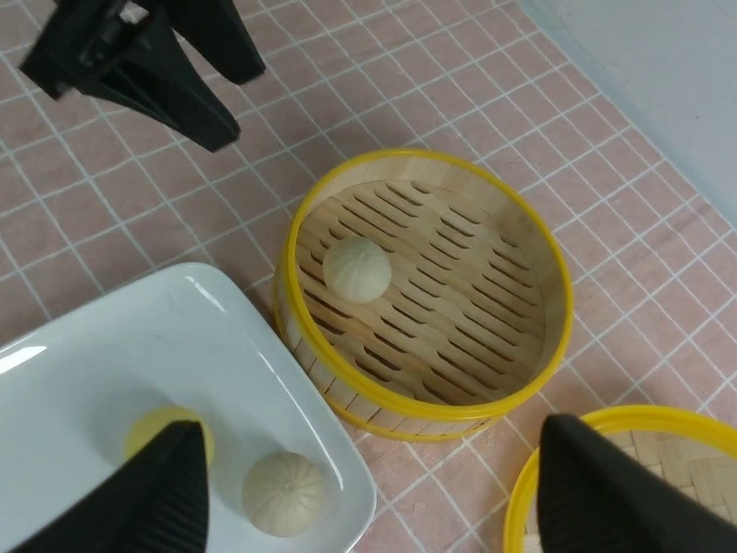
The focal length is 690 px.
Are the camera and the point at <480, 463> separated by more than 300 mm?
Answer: yes
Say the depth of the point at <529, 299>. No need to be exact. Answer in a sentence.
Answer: It's 571 mm away.
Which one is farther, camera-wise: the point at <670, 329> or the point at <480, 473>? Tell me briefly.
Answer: The point at <670, 329>, I'd say.
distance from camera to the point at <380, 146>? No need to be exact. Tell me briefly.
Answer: Around 653 mm.
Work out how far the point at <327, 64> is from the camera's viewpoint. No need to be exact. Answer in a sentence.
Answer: It's about 690 mm away.
